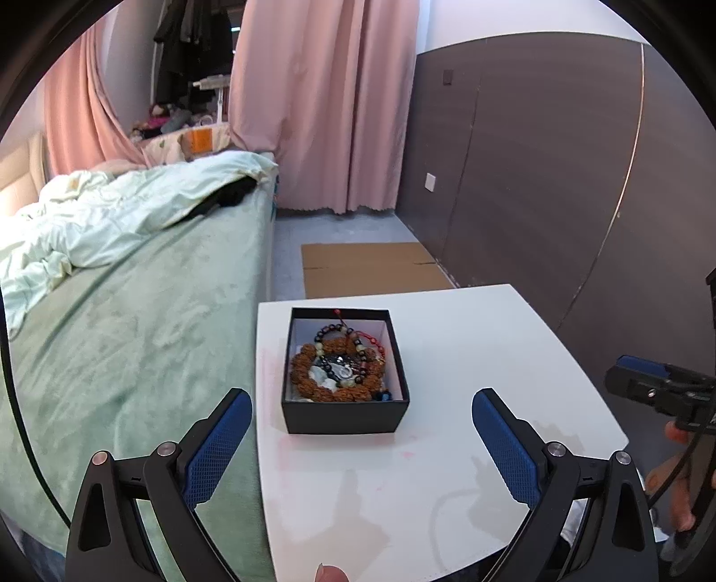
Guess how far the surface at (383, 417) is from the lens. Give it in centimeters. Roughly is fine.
Maybe 22 centimeters.
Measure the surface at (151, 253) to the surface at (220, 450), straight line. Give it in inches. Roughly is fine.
About 22 inches.
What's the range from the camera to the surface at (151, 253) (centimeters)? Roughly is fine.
Its depth is about 45 centimeters.
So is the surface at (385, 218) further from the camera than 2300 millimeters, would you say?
no
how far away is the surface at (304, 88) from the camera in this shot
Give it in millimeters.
Somewhere near 1113 millimeters.
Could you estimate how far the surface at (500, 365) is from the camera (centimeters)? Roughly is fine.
It's roughly 32 centimeters from the lens.
